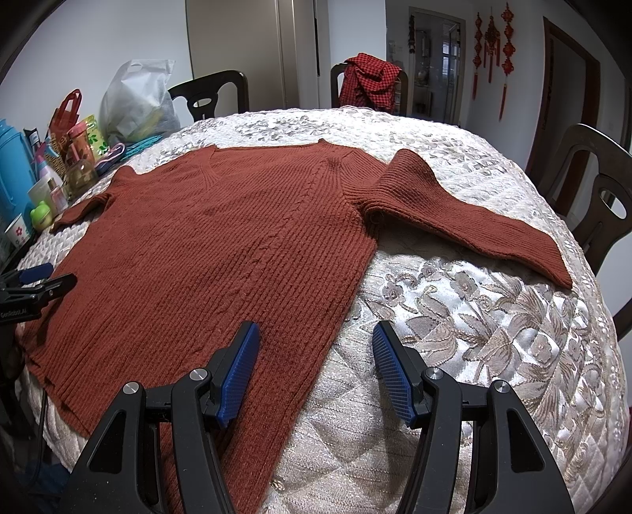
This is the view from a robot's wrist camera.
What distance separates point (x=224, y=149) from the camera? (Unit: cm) 34.9 cm
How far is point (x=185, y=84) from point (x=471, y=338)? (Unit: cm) 112.0 cm
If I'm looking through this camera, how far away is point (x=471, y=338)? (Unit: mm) 115 mm
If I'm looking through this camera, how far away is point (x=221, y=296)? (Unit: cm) 13.5 cm
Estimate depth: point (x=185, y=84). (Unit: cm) 66.5 cm
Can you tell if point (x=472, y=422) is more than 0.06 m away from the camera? yes
